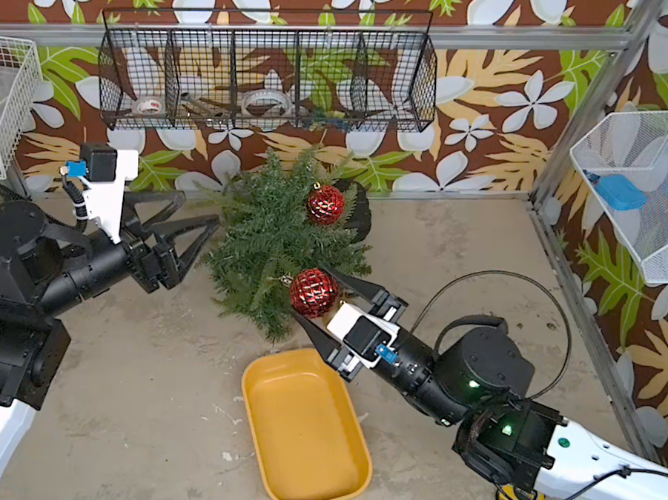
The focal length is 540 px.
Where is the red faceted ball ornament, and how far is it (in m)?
(325, 205), 0.725 m
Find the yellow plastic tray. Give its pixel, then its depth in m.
(290, 398), 0.916 m
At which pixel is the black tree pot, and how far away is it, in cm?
(361, 218), 111.0 cm
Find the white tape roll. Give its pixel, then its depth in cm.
(262, 100), 100.5 cm
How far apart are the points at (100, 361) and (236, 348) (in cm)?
24.9
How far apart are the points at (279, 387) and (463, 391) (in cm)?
48.1
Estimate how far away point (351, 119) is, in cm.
97.7
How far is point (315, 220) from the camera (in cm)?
74.0
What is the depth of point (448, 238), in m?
1.160
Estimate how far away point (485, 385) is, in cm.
46.7
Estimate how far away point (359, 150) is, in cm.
118.3
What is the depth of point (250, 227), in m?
0.724
